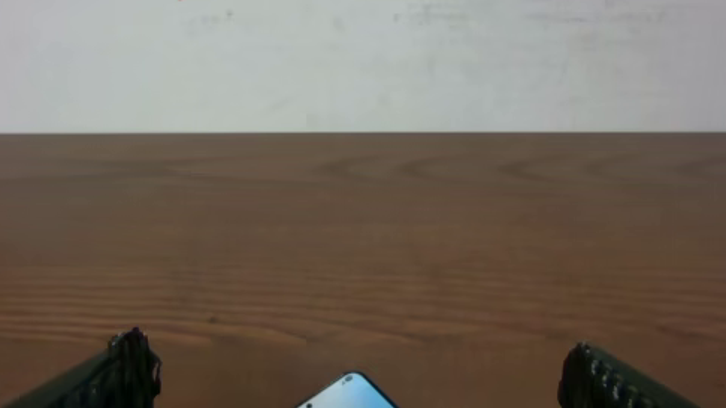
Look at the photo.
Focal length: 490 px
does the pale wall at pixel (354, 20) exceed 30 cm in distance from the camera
Yep.
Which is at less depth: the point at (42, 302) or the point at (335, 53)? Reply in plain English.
Out of the point at (42, 302) and the point at (335, 53), closest to the camera is the point at (42, 302).
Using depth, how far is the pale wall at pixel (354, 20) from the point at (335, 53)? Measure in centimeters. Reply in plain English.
The actual distance between the pale wall at pixel (354, 20) and the point at (335, 53) is close to 4.4 cm.
